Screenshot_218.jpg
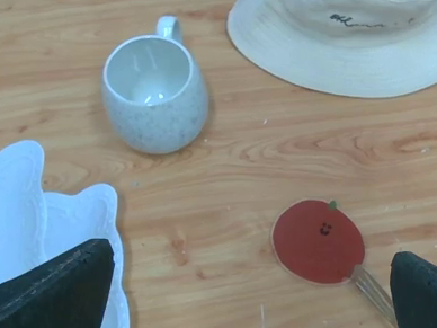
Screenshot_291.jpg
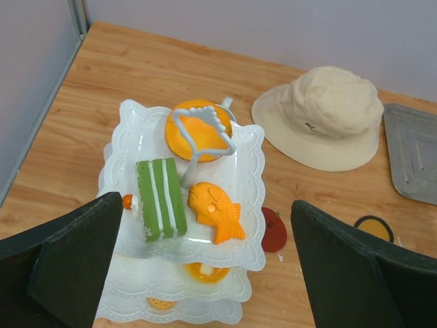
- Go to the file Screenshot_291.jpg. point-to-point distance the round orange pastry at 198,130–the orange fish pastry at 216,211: 0.075 m
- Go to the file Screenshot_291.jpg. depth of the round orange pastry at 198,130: 0.271 m
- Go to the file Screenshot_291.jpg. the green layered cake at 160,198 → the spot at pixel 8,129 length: 0.432 m
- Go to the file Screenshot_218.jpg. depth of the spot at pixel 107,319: 0.403 m
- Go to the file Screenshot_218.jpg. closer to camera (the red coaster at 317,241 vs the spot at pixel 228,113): the red coaster at 317,241
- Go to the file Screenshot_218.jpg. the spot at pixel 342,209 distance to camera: 0.452 m
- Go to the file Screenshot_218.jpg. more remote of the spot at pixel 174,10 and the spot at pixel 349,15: the spot at pixel 174,10
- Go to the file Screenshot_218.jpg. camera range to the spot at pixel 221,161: 0.483 m
